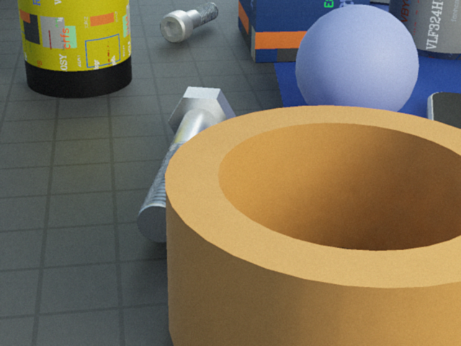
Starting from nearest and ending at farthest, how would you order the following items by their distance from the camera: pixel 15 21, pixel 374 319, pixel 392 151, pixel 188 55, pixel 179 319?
pixel 374 319 → pixel 179 319 → pixel 392 151 → pixel 188 55 → pixel 15 21

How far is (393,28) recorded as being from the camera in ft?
1.093

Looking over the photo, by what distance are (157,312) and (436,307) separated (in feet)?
0.311

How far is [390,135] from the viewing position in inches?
9.62

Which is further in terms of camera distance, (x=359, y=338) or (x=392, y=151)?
(x=392, y=151)

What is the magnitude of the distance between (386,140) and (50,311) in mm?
120

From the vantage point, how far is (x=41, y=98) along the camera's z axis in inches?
15.32

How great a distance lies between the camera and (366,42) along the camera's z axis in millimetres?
326

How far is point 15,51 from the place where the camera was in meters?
0.455

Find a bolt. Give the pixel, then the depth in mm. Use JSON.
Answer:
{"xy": [185, 22], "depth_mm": 466}

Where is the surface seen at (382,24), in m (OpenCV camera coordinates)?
(0.067, -0.065, 0.331)

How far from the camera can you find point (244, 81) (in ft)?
1.364

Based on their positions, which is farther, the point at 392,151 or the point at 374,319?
the point at 392,151

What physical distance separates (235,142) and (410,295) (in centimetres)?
8.3

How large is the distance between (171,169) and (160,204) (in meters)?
0.041

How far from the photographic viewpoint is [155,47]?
1.528ft

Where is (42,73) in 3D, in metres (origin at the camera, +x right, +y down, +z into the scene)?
(-0.096, -0.051, 0.387)

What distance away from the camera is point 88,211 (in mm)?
288
